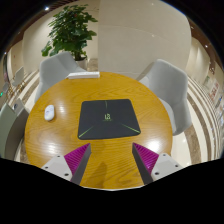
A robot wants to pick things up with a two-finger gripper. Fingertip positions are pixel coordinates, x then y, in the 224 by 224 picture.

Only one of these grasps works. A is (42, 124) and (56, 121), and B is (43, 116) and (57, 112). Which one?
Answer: B

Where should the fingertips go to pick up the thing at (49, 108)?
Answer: [[44, 115], [56, 111]]

